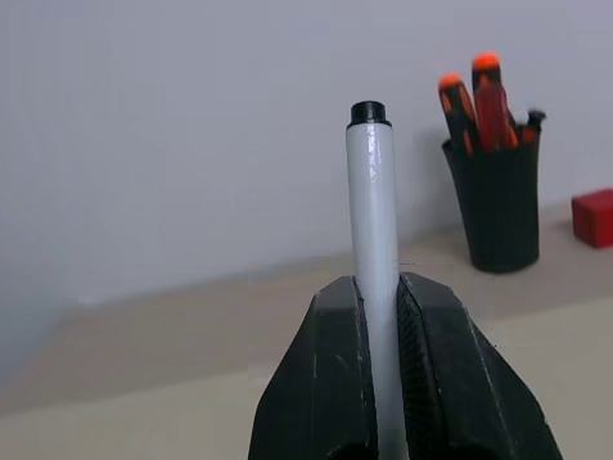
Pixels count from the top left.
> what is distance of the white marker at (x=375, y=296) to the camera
Looks like 4 inches.
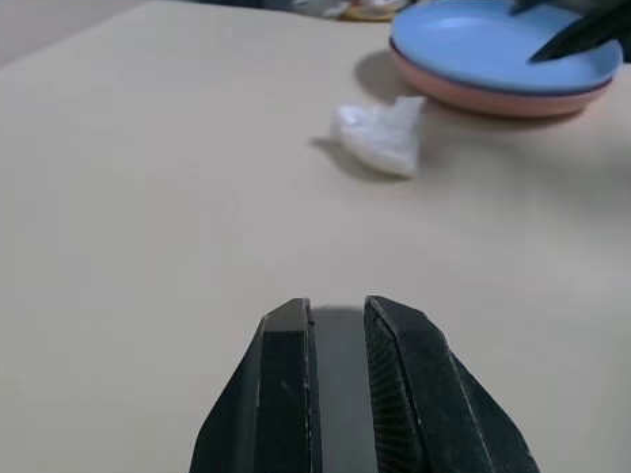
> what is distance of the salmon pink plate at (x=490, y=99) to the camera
Looks like 16 inches.
